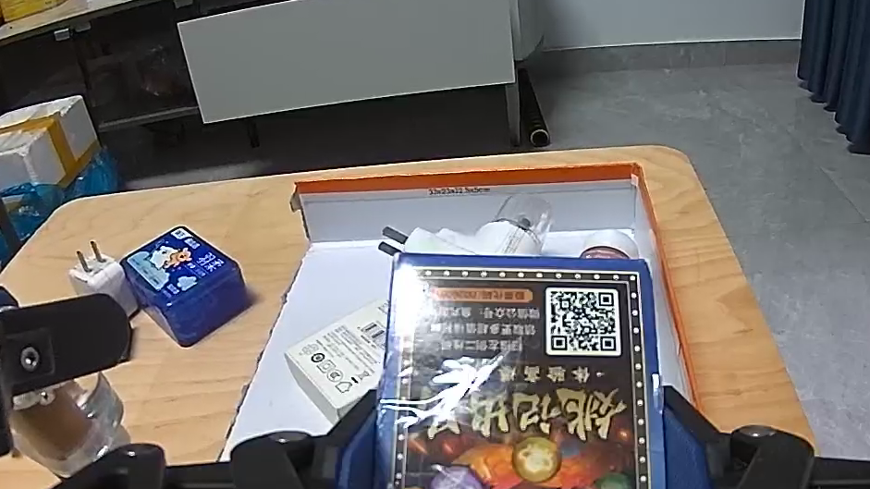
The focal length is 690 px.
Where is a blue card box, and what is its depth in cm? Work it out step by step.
Location: (521, 376)
Edges: (377, 422), (662, 422)
Span in pixels = 662 − 377 = 285 px
Actual span ≈ 5.2 cm
Distance from the camera = focal length × actual span ÷ span in pixels = 690 × 5.2 ÷ 285 = 12.6 cm
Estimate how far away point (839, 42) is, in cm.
136.0
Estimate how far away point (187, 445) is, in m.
0.324
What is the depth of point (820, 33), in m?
1.430
